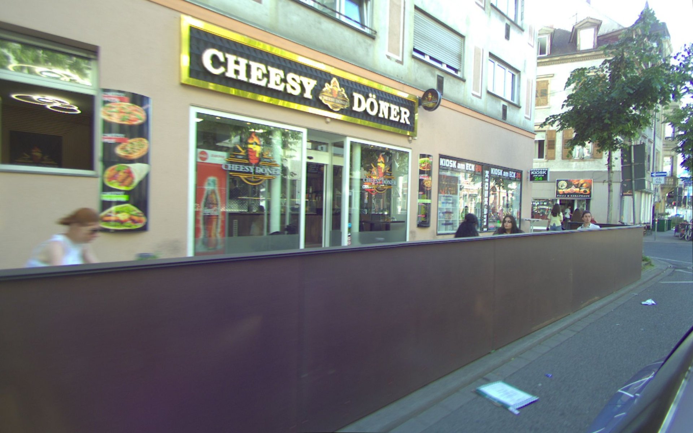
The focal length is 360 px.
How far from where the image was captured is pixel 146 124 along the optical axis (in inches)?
211

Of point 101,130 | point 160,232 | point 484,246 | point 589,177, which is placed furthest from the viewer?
point 589,177

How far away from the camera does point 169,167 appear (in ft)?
18.6

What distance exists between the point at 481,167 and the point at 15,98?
12.8 m

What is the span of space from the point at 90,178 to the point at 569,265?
699 cm

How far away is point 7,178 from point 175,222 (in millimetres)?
2059

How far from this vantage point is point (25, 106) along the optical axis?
867cm

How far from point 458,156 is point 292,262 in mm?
6464

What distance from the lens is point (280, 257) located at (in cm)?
708

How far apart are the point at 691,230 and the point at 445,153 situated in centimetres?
2317

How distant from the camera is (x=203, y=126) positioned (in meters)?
10.3

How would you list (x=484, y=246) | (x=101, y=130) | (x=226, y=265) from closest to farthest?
1. (x=484, y=246)
2. (x=101, y=130)
3. (x=226, y=265)

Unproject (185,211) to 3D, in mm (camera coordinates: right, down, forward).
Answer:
(-2559, -11, 5874)

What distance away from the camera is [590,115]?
10.4 m

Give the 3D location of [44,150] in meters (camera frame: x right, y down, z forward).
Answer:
(-7.41, -1.48, 8.92)

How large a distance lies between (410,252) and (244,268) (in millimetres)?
4805

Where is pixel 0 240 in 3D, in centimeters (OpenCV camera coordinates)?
(-247, 20, 260)

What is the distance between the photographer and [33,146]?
8.76m

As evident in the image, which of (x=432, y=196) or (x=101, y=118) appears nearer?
(x=101, y=118)

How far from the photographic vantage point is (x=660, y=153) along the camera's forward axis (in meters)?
33.1

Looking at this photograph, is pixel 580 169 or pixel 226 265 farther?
pixel 580 169

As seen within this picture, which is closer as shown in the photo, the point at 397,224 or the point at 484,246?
the point at 484,246

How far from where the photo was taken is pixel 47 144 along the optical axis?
898 cm
